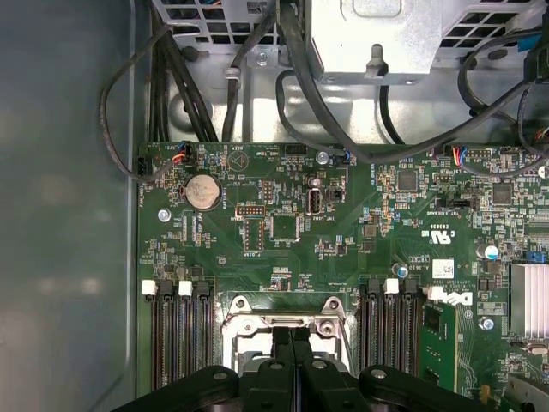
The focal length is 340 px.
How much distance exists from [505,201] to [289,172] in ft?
0.43

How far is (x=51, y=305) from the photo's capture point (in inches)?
5.10

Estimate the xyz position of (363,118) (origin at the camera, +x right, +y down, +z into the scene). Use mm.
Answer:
(58, -58, 218)

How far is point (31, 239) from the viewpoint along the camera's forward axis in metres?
0.12

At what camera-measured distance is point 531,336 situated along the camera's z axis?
0.20m

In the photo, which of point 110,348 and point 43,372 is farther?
point 110,348

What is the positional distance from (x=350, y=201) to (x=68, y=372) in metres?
0.16

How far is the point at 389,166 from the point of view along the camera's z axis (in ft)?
0.67

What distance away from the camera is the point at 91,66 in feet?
0.51

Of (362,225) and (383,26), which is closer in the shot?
(383,26)

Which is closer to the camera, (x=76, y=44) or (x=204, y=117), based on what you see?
(x=76, y=44)

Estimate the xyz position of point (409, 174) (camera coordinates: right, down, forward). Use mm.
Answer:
(83, -21, 205)

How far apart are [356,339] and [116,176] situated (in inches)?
6.52

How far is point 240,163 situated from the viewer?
20.5 centimetres

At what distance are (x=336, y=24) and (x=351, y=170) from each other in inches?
3.78

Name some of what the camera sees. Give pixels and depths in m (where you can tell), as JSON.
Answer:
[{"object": "case wall", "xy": [60, 215], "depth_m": 0.134}, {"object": "cover", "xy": [283, 321]}]

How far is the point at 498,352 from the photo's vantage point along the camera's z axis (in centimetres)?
20.3

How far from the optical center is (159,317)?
0.20 metres
